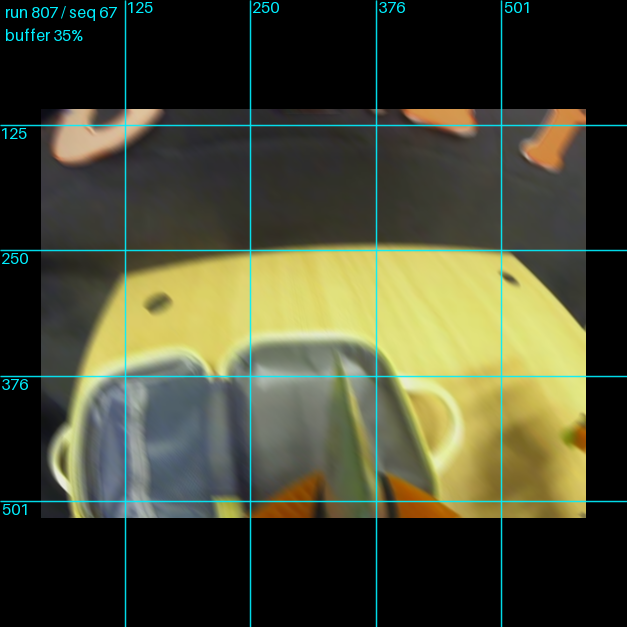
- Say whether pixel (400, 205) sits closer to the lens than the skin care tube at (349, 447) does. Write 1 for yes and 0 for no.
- 0
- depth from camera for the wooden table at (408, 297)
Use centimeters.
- 57.8 centimetres
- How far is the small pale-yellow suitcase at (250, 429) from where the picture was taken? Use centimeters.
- 34.6 centimetres
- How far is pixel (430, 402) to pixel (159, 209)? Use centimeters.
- 65.5 centimetres
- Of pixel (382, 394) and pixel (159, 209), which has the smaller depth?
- pixel (382, 394)
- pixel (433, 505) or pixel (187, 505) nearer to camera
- pixel (433, 505)
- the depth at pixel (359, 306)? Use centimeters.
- 55.2 centimetres
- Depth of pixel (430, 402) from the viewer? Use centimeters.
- 37.3 centimetres
